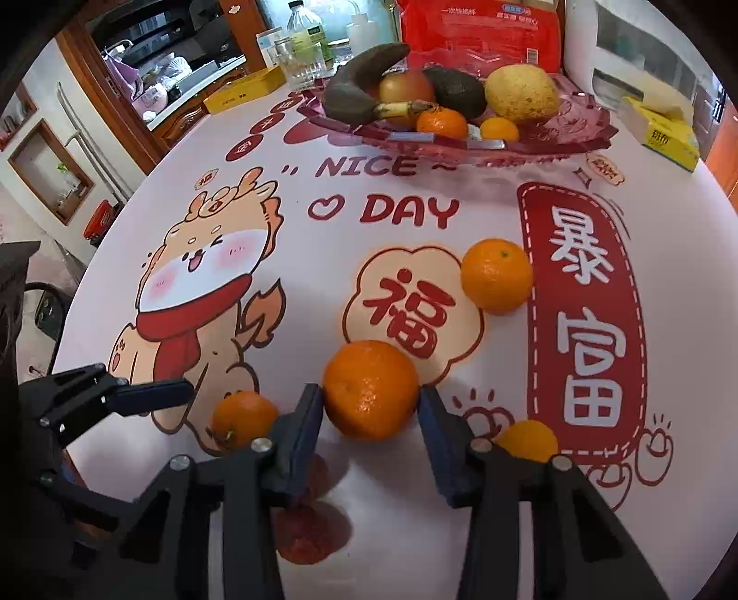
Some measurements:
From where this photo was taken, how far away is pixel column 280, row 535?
Around 96 millimetres.
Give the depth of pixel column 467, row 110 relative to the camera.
Around 208 millimetres.
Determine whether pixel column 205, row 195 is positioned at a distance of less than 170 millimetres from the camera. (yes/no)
No.
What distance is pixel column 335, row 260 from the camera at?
Around 185 millimetres.
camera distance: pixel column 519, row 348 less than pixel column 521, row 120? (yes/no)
Yes.
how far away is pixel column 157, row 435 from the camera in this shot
Around 154 millimetres.
